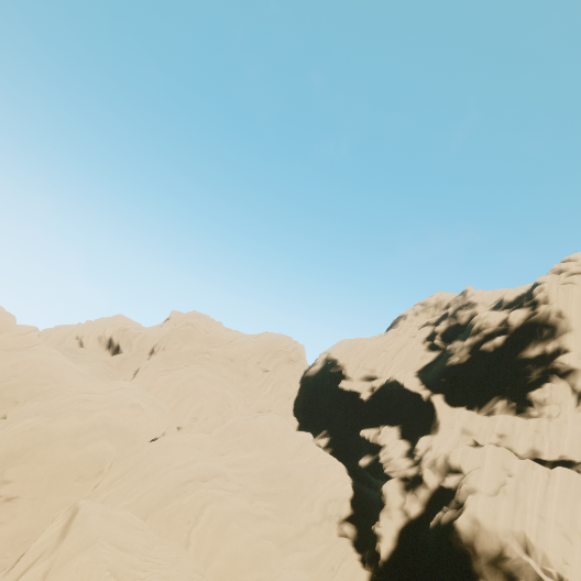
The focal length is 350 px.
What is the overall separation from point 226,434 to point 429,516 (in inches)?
723

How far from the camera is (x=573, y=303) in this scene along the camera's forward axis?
27.8m

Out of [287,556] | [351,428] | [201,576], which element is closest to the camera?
[201,576]

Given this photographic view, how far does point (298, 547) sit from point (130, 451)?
1500cm

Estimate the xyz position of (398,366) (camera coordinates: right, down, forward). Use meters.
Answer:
(13.37, 9.57, 42.27)

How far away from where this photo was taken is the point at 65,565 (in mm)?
6117

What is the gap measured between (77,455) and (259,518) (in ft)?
44.7

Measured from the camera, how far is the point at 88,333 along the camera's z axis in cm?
4821

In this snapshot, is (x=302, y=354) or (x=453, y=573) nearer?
(x=453, y=573)

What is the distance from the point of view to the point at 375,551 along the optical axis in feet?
82.3

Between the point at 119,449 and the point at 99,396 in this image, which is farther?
the point at 99,396

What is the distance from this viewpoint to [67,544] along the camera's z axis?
6653 millimetres

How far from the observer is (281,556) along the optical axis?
997 inches

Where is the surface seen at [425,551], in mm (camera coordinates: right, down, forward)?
(9409, 18265, 23437)

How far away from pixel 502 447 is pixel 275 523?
18150 mm

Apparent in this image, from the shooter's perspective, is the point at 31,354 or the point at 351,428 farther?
the point at 351,428

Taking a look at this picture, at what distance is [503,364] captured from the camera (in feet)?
97.9

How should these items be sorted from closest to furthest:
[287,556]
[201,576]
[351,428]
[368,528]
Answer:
1. [201,576]
2. [287,556]
3. [368,528]
4. [351,428]

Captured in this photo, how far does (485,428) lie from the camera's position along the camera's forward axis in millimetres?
26967

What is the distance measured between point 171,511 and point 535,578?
22054 millimetres

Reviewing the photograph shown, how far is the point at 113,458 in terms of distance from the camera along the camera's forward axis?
2575 cm

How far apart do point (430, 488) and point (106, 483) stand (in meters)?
23.4

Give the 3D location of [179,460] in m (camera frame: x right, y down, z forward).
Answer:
(-8.06, 12.61, 25.79)
